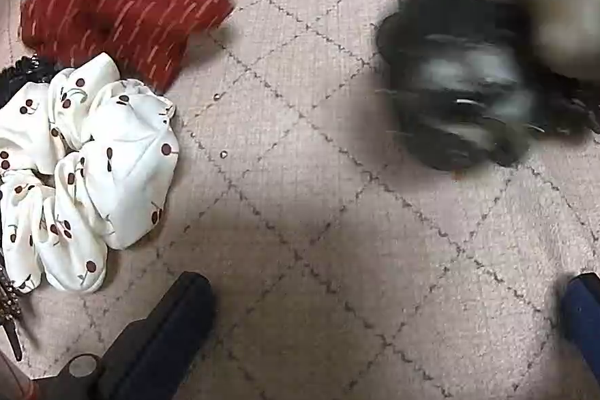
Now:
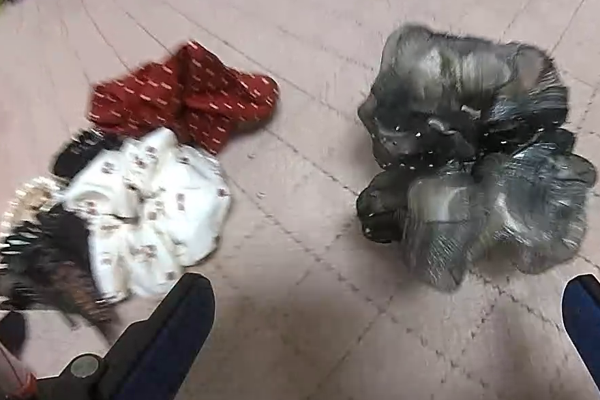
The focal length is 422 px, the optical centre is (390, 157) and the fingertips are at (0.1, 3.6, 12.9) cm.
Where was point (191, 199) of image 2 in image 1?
[122, 156]
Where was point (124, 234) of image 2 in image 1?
[38, 200]
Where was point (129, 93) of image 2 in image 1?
out of view
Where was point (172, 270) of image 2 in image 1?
[92, 258]
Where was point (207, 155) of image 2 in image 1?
[156, 93]
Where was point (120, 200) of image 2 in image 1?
[40, 152]
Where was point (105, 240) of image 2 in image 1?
[16, 208]
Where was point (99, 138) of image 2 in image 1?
[36, 66]
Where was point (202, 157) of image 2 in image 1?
[151, 96]
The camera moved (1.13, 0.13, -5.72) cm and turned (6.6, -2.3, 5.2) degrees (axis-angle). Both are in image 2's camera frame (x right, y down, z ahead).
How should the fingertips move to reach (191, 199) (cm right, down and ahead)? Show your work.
Same point in image 1: (122, 156)
Lens distortion: too large to triangulate
Estimated depth ≈ 17.1 cm
Right of the camera ≈ -8.8 cm
Down from the camera ≈ 1.8 cm
Offset = (right, down, depth) - fingertips = (-8.8, 1.8, 17.1) - (0.1, 3.6, 12.9) = (-8.9, -1.8, 4.2) cm
Is that point where the fingertips would close? no
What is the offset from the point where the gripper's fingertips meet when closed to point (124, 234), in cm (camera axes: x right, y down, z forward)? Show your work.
Same point in image 1: (38, 200)
Lens distortion: too large to triangulate
Estimated depth ≈ 15.8 cm
Right of the camera ≈ -11.9 cm
Down from the camera ≈ 3.4 cm
Offset = (right, down, depth) - fingertips = (-11.9, 3.4, 15.8) - (0.1, 3.6, 12.9) = (-12.0, -0.2, 2.9) cm
Is that point where the fingertips would close? no
